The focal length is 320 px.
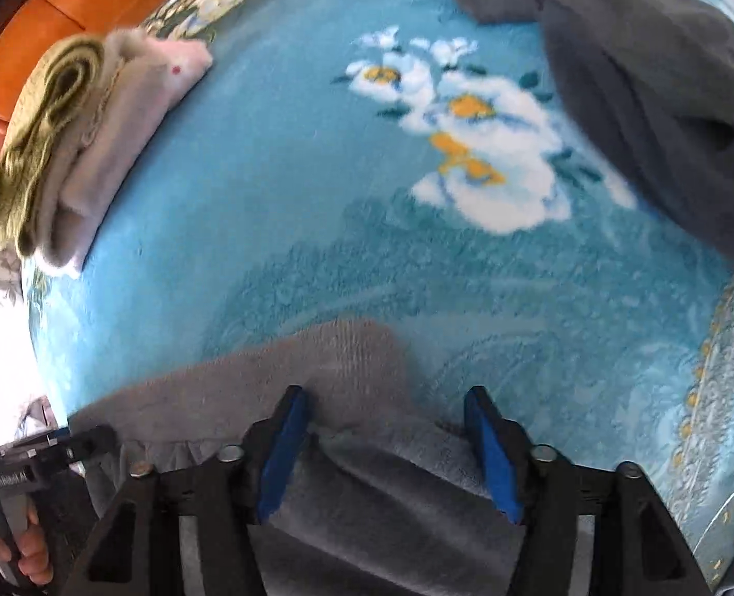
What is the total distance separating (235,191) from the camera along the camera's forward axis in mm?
176

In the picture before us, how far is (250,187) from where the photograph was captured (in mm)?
173

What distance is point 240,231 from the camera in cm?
16.9

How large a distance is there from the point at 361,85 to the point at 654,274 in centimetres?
19.9

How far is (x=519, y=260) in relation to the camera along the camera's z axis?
0.129m

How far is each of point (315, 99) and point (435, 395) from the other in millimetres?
187

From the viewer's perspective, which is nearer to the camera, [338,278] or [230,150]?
[338,278]

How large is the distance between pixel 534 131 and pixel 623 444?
0.542ft

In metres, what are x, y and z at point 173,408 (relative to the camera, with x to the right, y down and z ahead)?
(-0.109, 0.060, 0.146)

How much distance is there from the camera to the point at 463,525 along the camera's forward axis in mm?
104

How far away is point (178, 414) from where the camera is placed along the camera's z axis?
0.145 metres

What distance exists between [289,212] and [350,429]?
0.113m

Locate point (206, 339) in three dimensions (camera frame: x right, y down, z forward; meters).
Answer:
(-0.091, 0.022, 0.163)

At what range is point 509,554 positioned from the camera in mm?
95

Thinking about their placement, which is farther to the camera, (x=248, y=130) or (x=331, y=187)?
(x=248, y=130)

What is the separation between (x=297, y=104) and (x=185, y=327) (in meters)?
0.157

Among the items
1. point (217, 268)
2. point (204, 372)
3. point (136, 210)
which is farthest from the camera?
point (136, 210)

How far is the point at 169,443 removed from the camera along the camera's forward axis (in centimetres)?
14.7

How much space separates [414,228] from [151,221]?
19.1cm

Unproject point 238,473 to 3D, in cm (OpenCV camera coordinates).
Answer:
(-3.4, 4.5, 6.9)

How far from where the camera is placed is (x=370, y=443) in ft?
0.392

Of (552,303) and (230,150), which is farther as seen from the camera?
(230,150)

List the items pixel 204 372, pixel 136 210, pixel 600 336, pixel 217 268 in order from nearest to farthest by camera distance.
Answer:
pixel 600 336, pixel 204 372, pixel 217 268, pixel 136 210
